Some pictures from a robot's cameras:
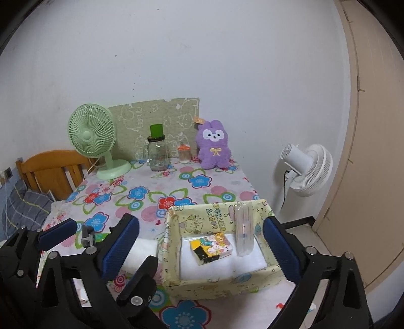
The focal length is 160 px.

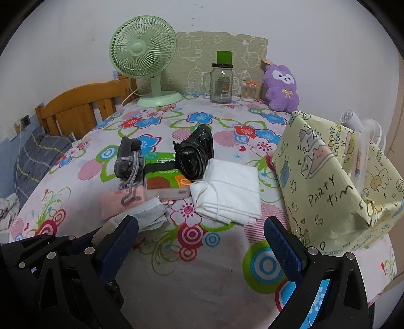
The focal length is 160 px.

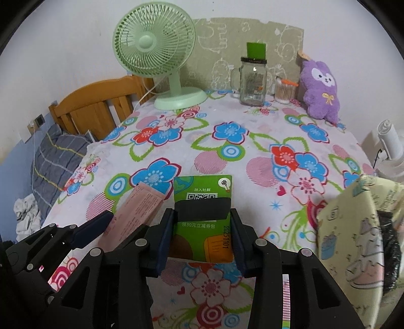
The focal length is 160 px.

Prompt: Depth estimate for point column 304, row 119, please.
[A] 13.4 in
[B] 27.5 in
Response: [A]

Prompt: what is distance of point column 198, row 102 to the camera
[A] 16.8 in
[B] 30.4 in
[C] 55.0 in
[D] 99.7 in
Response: [A]

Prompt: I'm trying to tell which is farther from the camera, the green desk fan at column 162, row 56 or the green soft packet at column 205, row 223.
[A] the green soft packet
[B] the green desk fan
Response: [B]

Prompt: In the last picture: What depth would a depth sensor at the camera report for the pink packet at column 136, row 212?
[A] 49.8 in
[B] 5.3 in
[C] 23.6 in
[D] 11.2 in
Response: [B]

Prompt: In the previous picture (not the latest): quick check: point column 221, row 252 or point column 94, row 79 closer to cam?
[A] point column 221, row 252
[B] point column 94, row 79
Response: [A]

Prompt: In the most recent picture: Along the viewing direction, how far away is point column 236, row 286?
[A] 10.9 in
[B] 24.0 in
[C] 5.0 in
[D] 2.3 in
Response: [C]

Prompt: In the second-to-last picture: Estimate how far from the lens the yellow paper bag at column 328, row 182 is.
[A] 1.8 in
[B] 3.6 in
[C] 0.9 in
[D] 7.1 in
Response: [B]

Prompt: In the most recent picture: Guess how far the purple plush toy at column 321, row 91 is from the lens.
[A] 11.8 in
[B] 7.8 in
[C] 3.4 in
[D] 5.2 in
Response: [A]

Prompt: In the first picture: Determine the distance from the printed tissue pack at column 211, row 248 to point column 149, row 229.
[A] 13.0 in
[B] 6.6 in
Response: [B]

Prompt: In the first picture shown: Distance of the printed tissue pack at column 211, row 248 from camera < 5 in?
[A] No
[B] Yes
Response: [A]

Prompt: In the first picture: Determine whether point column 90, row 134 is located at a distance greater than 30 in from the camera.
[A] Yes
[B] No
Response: [B]

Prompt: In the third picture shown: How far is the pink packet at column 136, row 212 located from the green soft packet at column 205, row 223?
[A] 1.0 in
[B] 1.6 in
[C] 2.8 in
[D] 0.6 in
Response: [C]

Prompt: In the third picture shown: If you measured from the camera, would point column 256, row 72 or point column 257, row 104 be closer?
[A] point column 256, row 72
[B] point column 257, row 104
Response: [A]

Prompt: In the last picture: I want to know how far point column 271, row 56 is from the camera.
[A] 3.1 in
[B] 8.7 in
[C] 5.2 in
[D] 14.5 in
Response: [D]

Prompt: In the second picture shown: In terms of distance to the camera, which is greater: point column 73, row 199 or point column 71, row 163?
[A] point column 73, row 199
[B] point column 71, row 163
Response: [B]

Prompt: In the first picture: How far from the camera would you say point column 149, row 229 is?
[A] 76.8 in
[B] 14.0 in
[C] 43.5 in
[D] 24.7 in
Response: [B]

